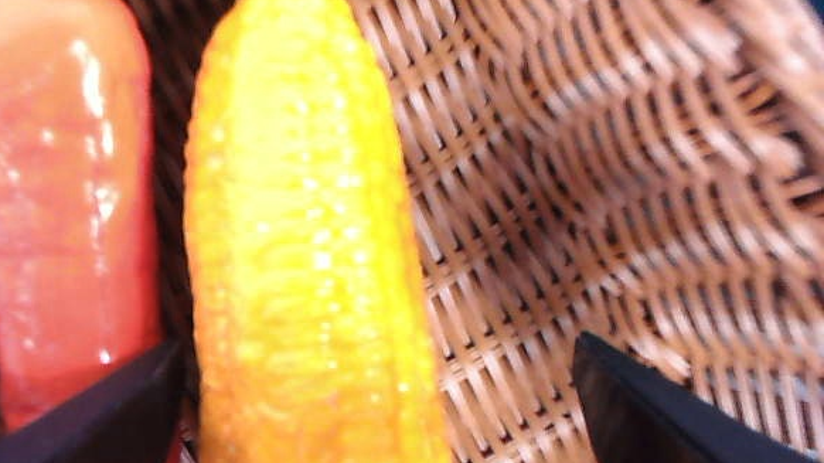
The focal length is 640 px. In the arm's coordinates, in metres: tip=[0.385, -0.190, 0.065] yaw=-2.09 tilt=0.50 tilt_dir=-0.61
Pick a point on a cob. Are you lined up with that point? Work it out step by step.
Cob: pixel (373, 455)
Where the gripper would land: (386, 353)
Error right in the picture ~ -0.003 m
Error up in the picture ~ -0.015 m
Picture right, in the arm's axes = (cos(yaw), sin(yaw)) = (cos(-2.09), sin(-2.09)) = (-0.496, -0.868)
Picture up, in the arm's axes = (-sin(yaw), cos(yaw)) = (0.868, -0.496)
Move = error right * picture right + error up * picture up = -0.003 * (-0.496, -0.868) + (-0.015) * (0.868, -0.496) = (-0.012, 0.010) m
Goal = tip + move = (0.385, -0.190) + (-0.012, 0.010) = (0.373, -0.180) m
Distance to move = sqrt((-0.012)**2 + 0.010**2) = 0.016 m
Lined up (within 0.02 m)? 0.016 < 0.02, so yes
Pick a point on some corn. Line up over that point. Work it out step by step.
Corn: pixel (302, 285)
Where the gripper would land: (386, 353)
Error right in the picture ~ -0.015 m
Error up in the picture ~ 0.012 m
Picture right, in the arm's axes = (cos(yaw), sin(yaw)) = (cos(-2.09), sin(-2.09)) = (-0.496, -0.868)
Picture up, in the arm's axes = (-sin(yaw), cos(yaw)) = (0.868, -0.496)
Move = error right * picture right + error up * picture up = -0.015 * (-0.496, -0.868) + 0.012 * (0.868, -0.496) = (0.018, 0.007) m
Goal = tip + move = (0.385, -0.190) + (0.018, 0.007) = (0.403, -0.183) m
Distance to move = sqrt(0.018**2 + 0.007**2) = 0.019 m
Lined up to begin with (within 0.02 m)? 0.019 < 0.02, so yes
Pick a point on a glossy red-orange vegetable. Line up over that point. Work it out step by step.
Glossy red-orange vegetable: pixel (38, 170)
Where the gripper would land: (386, 353)
Error right in the picture ~ -0.062 m
Error up in the picture ~ 0.034 m
Picture right, in the arm's axes = (cos(yaw), sin(yaw)) = (cos(-2.09), sin(-2.09)) = (-0.496, -0.868)
Picture up, in the arm's axes = (-sin(yaw), cos(yaw)) = (0.868, -0.496)
Move = error right * picture right + error up * picture up = -0.062 * (-0.496, -0.868) + 0.034 * (0.868, -0.496) = (0.060, 0.037) m
Goal = tip + move = (0.385, -0.190) + (0.060, 0.037) = (0.445, -0.153) m
Distance to move = sqrt(0.060**2 + 0.037**2) = 0.070 m
Lined up to begin with (within 0.02 m)? 0.070 >= 0.02, so no
